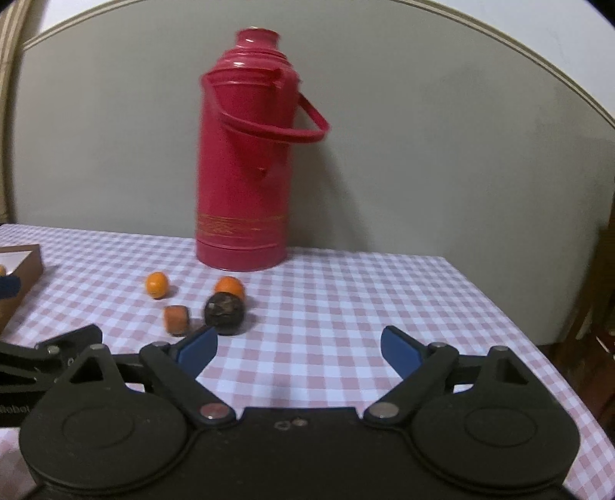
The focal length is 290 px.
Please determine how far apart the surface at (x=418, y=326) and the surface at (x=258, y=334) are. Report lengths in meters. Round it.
0.19
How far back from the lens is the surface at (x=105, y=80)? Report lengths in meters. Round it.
0.42
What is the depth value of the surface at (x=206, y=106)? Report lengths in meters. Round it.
0.34
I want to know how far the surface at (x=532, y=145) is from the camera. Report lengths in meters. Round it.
0.47
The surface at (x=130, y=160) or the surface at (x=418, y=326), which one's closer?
surface at (x=418, y=326)
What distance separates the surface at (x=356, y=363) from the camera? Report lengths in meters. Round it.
0.26
